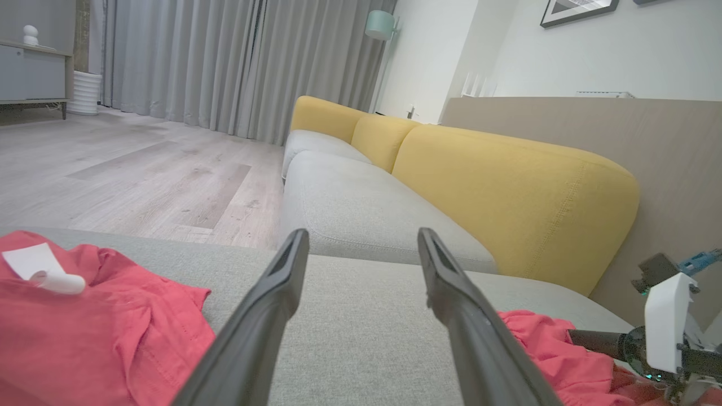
The image puts the wooden floor at (112, 170) at a depth of 1400 mm.
The image puts the point at (303, 327) at a depth of 265 mm.
The image puts the point at (364, 27) at a depth of 3228 mm.
The image puts the point at (410, 353) at a depth of 269 mm.
The image puts the point at (108, 350) at a depth of 164 mm.
The image puts the point at (99, 52) at a depth of 2660 mm.
The distance between the lens and the point at (350, 238) is 612 mm.
